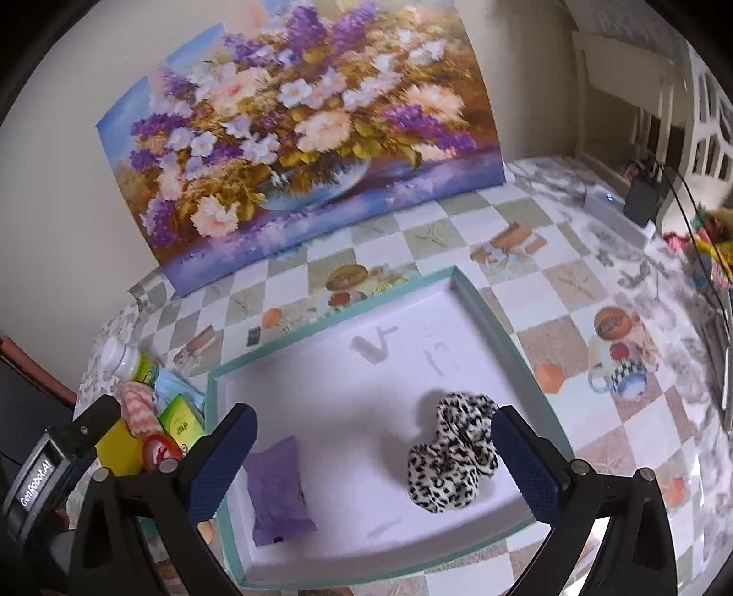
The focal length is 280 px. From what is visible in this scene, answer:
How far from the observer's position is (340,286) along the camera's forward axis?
33.0 cm

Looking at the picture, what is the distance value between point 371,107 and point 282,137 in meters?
0.125

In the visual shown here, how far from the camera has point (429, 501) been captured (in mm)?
154

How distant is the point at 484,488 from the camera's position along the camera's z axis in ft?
0.575

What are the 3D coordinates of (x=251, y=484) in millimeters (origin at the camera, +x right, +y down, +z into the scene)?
(-114, 154, 218)

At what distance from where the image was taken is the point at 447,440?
0.184 m

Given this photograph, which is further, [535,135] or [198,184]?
[535,135]

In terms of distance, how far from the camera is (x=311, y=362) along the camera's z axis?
10.98 inches

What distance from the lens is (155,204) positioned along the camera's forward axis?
0.325 metres

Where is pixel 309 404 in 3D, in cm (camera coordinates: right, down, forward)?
(-5.9, 7.7, 25.5)

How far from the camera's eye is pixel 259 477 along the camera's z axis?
8.68 inches

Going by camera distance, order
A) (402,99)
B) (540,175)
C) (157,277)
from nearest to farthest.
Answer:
(402,99), (540,175), (157,277)

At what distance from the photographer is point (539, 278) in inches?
10.34

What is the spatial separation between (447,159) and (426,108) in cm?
8.2

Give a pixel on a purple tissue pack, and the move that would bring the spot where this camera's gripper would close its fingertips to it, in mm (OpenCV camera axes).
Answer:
(275, 488), offset (-87, 111, 80)

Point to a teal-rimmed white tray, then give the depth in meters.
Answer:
[330,321], 0.274 meters

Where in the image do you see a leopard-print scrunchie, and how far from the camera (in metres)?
[453, 458], 0.166 metres

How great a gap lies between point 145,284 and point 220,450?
588mm

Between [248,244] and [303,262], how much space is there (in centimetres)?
10.4

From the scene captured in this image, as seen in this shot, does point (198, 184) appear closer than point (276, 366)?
No

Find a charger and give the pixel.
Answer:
[642, 202]
